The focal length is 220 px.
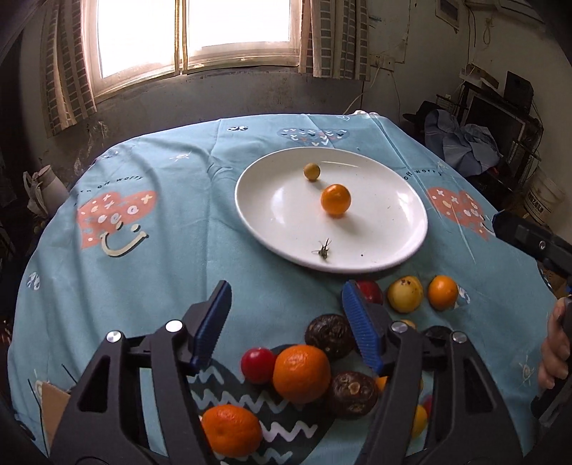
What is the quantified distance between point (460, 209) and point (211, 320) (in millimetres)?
404

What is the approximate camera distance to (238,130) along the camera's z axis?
1.620ft

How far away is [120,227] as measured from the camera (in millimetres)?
241

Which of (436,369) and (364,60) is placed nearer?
(436,369)

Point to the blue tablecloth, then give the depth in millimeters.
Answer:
(150, 250), 226 millimeters

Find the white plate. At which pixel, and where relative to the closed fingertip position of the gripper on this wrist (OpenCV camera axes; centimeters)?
[393, 235], offset (13.7, -2.3, 12.6)

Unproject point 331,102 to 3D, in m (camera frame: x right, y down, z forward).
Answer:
(0.242, -0.662, 1.019)

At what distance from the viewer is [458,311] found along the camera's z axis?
0.587ft

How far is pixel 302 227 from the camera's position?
0.872 ft

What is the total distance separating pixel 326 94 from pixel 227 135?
77.7 centimetres

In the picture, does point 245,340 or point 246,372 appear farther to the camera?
point 245,340

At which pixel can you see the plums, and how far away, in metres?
[258,364], 0.139 metres

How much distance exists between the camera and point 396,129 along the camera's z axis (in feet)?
1.748

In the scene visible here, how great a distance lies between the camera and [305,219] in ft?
0.908

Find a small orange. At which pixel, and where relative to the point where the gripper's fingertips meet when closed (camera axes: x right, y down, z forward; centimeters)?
[335,198], offset (6.1, -6.9, 13.3)

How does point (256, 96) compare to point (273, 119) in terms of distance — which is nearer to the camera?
point (273, 119)

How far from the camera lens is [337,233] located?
260mm

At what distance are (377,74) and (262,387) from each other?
53.60 inches

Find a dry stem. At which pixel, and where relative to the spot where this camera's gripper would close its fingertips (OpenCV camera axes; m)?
(323,250), offset (0.041, -0.009, 0.105)

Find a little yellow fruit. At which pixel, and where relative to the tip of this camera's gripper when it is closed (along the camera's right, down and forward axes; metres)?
(312,171), offset (0.041, -0.119, 0.197)

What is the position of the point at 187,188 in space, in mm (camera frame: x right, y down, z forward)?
(-150, -58, 309)

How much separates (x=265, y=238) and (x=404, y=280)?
0.148 meters

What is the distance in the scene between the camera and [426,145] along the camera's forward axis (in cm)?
89.3
